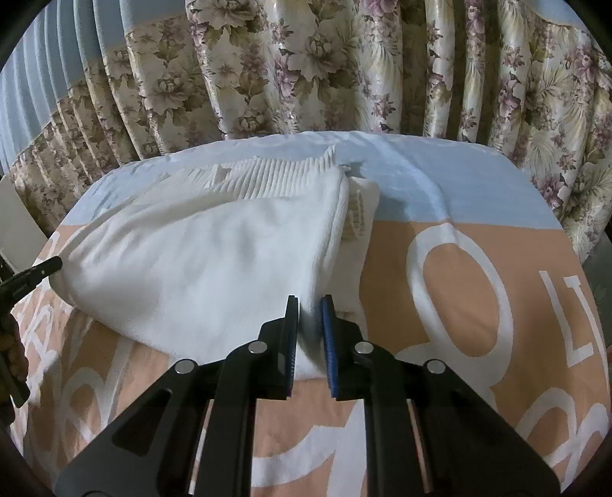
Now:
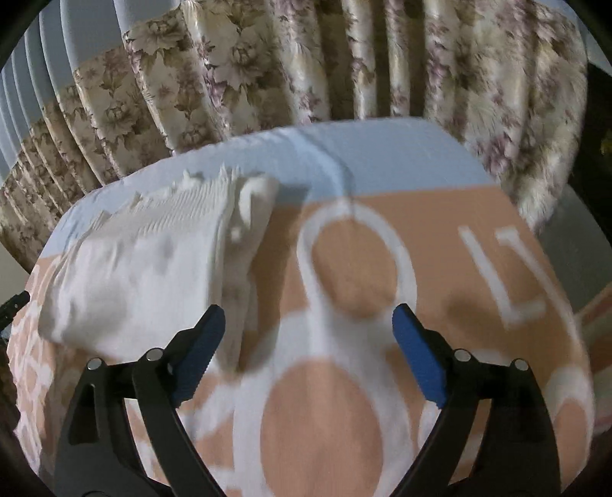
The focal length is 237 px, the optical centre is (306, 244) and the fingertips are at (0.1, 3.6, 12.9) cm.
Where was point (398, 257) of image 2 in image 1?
[498, 293]
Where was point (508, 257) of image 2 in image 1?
[573, 303]
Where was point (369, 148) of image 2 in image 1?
[457, 172]
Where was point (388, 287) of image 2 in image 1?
[492, 323]
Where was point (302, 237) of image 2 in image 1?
[410, 255]
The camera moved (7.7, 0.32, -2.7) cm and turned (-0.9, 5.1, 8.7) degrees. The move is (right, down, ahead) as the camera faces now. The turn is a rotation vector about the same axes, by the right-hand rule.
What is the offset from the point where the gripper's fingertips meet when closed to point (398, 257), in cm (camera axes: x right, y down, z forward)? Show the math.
Same point in image 1: (498, 293)
Lens distortion: too large to triangulate
Depth by eye ≈ 19.2 cm
Right of the camera ≈ 7.9 cm
Down from the camera ≈ 1.1 cm
From the fingertips = (right, down, depth) - fingertips = (7.9, 1.1, 19.2) - (0.1, 3.6, 12.9) = (7.8, -2.5, 6.3) cm
Between the fingers? no
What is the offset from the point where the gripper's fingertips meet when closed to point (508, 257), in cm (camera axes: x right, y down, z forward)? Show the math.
Same point in image 1: (573, 303)
Lens distortion: too large to triangulate
Depth by eye ≈ 16.7 cm
Right of the camera ≈ 19.8 cm
Down from the camera ≈ 1.3 cm
From the fingertips = (right, down, depth) - fingertips = (19.8, 1.3, 16.7) - (0.1, 3.6, 12.9) = (19.7, -2.3, 3.8) cm
Between the fingers? no
